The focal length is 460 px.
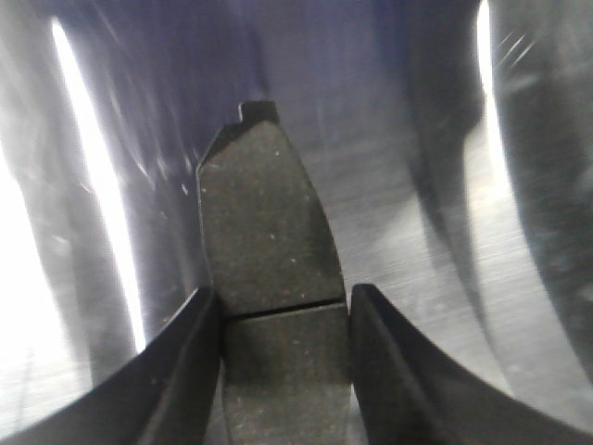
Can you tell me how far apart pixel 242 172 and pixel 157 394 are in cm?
6.0

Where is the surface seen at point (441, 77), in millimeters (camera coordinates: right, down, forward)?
(85, -69, 250)

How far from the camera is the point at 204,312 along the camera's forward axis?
107 mm

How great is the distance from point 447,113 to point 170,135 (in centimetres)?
14.6

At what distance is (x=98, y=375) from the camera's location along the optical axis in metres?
0.209

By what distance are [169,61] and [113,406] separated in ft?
0.647

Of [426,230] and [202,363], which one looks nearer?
[202,363]

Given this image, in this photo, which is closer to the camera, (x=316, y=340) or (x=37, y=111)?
(x=316, y=340)

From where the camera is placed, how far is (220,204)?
0.119m

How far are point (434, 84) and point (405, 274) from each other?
104 millimetres

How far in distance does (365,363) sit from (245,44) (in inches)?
7.32

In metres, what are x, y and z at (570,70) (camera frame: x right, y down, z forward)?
(0.161, -0.075, 0.260)

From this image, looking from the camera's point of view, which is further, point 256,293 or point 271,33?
point 271,33

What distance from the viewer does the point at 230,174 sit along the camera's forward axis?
119mm

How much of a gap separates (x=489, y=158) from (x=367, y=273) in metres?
0.091

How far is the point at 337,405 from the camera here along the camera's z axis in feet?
0.402

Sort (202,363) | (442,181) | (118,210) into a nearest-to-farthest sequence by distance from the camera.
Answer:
(202,363)
(118,210)
(442,181)

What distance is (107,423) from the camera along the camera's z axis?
6.7 centimetres

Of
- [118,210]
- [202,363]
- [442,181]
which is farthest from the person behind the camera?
[442,181]

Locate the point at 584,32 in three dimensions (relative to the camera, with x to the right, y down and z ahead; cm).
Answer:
(17.3, -9.9, 26.5)

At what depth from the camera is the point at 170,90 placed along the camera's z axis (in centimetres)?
23.3

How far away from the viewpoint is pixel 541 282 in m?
0.235

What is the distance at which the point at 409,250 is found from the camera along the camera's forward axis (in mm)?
231
